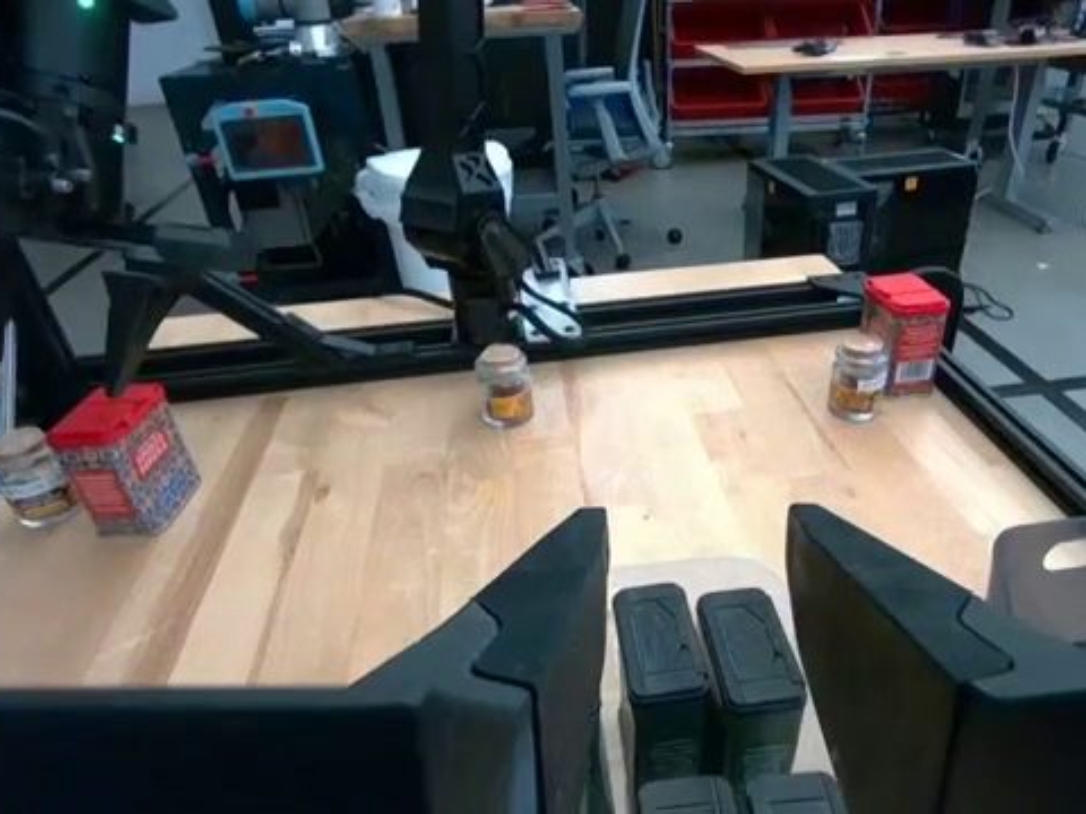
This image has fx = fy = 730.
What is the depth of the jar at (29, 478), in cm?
47.7
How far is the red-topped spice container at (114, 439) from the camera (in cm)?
47.1
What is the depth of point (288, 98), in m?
2.344
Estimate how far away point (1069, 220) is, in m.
3.466
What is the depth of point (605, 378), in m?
0.633
